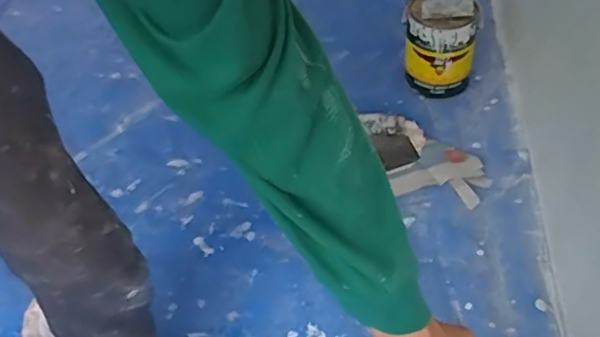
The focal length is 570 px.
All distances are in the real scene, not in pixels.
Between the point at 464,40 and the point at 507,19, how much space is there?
1.297 ft

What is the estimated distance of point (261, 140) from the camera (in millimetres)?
365

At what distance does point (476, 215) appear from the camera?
1.080 m

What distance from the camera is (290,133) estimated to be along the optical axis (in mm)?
367

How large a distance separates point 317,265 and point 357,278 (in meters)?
0.033

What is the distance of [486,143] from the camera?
3.966 ft

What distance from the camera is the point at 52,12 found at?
1652mm

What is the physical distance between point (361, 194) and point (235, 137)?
10.5 centimetres

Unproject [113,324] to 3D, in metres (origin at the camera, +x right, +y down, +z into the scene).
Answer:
(-0.220, 0.187, 0.718)

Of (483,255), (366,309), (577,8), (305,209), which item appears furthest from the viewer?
(577,8)

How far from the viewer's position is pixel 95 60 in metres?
1.528

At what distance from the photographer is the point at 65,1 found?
5.561 feet

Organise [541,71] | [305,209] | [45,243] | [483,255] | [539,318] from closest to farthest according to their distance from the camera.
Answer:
[305,209], [45,243], [539,318], [483,255], [541,71]

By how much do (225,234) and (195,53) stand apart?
83.0cm

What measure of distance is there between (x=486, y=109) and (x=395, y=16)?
18.05 inches

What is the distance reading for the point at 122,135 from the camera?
53.03 inches

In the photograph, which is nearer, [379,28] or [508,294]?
[508,294]

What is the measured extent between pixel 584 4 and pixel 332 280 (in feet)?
3.285

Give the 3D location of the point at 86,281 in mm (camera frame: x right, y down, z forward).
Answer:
(-208, 111, 590)

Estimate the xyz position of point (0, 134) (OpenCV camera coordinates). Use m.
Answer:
(-0.250, -0.030, 0.505)

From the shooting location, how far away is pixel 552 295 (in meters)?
0.958

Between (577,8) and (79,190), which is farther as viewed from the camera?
(577,8)

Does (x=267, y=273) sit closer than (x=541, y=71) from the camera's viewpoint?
Yes
